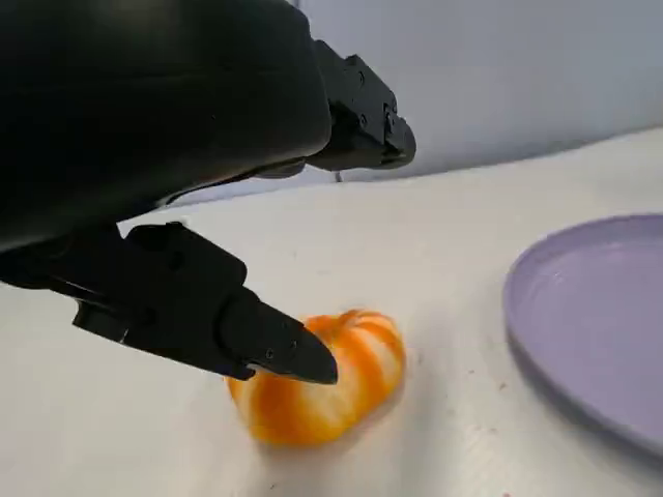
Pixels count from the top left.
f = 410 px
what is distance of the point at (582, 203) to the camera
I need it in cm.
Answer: 37.7 cm
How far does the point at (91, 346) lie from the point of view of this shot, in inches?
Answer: 14.2 in
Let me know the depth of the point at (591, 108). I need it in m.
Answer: 0.463 m
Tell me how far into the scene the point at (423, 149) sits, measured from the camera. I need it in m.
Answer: 0.502 m
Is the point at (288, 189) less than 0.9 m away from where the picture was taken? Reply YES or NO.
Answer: YES
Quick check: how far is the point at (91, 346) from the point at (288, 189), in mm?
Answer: 313 mm
